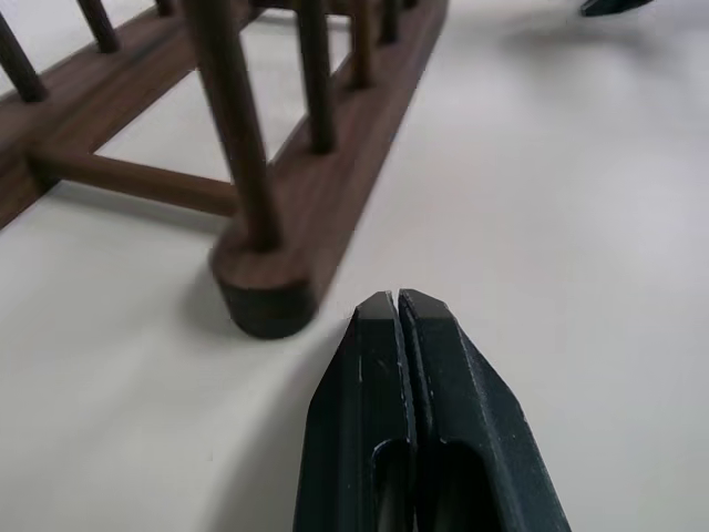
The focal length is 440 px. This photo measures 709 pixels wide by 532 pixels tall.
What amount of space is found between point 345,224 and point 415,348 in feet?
0.194

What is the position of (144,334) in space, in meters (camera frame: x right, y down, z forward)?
(-0.054, 0.017, 0.112)

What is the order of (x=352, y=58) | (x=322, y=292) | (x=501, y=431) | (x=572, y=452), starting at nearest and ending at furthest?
(x=501, y=431) → (x=572, y=452) → (x=322, y=292) → (x=352, y=58)

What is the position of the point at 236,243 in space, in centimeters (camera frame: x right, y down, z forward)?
(-2.9, -0.6, 10.7)

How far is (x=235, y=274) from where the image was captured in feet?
0.329

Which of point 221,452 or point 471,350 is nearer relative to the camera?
point 471,350

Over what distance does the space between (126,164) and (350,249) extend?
0.081m

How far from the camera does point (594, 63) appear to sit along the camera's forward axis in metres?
0.210

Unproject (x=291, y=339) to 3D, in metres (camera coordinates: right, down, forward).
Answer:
(-0.016, 0.018, 0.110)

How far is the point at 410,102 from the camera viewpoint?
189 millimetres

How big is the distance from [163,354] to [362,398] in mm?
66

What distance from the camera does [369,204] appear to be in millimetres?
146

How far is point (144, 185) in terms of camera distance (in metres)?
0.140

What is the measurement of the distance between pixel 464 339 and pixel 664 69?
21.2 centimetres

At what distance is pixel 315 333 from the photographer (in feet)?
0.366

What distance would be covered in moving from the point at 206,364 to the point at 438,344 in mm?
62

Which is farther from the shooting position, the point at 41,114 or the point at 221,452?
the point at 41,114

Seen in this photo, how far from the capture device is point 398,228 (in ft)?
0.451

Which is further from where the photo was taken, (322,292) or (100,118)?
(100,118)

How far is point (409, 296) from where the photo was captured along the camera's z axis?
90 millimetres

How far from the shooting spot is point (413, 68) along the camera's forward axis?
0.183 metres

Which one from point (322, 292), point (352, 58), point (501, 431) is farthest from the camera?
point (352, 58)
